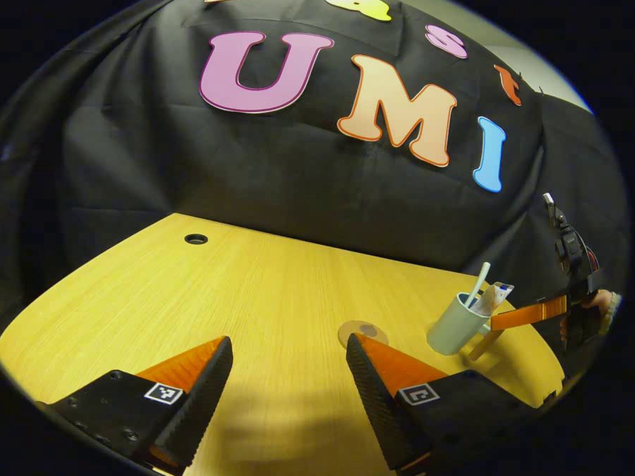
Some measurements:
the spot at (142, 114) z distance from camera ... 36 cm
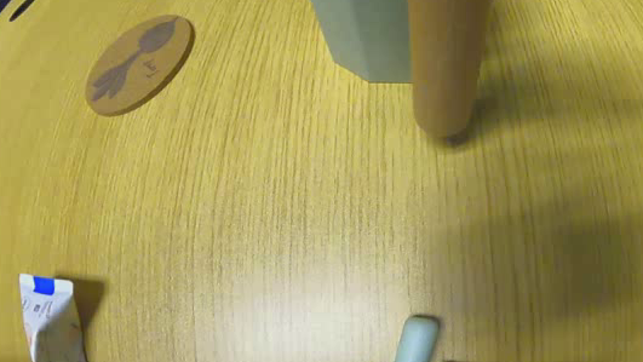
the bench located at (263, 182) z distance from camera ... 17 cm
